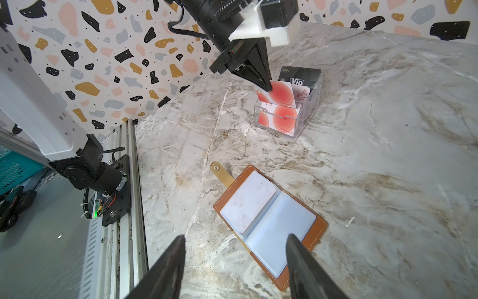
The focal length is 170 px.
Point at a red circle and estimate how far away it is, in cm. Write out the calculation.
Position in the image: (281, 94)
Edge pixels: (271, 91), (293, 96)
Apparent size = √((293 − 271)² + (96 − 91)²) = 23 px
True size ≈ 4.1 cm
Distance = focal length × true size ÷ apparent size = 170 × 4.1 ÷ 23 = 30.3 cm
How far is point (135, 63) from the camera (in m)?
0.588
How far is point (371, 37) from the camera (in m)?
0.414
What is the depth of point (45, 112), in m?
0.277
